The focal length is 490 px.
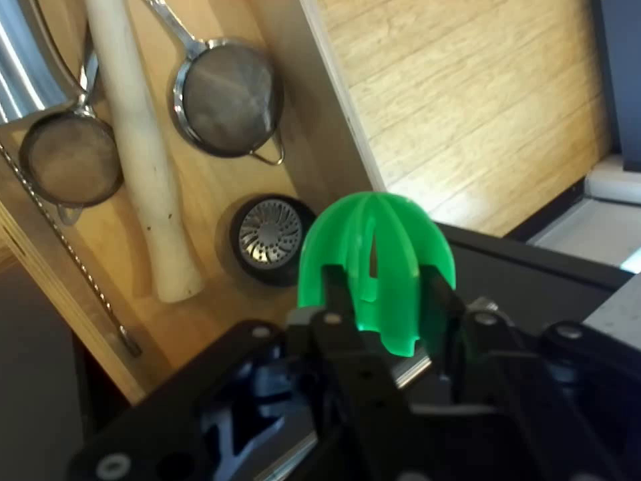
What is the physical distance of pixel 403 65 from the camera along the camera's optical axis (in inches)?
47.47

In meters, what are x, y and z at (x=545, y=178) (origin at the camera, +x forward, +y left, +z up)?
(1.576, -0.697, 0.192)

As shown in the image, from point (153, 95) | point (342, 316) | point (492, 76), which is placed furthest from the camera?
point (492, 76)

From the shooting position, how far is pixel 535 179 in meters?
1.552

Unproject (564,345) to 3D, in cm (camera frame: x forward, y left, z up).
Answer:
(12.0, -5.7, -2.5)

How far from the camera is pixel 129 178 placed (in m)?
0.366

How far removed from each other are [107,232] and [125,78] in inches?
4.91

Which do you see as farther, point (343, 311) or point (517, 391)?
point (343, 311)

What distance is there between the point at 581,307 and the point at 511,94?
1.245 metres

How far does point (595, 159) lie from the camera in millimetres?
1666

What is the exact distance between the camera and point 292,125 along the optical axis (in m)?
0.454

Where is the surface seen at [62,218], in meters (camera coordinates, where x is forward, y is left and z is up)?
(0.374, 0.204, 0.018)

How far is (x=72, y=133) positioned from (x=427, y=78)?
1.053 meters

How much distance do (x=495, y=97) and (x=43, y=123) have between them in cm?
127.3

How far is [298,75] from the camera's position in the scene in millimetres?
409

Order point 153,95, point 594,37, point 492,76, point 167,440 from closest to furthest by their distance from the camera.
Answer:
point 167,440
point 153,95
point 492,76
point 594,37

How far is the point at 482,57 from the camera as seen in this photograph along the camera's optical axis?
1.322 meters

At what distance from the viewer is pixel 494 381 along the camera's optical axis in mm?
100

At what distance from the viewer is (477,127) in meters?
1.378

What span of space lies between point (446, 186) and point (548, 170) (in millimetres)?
410

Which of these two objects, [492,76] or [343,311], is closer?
[343,311]

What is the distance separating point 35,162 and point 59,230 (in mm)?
56
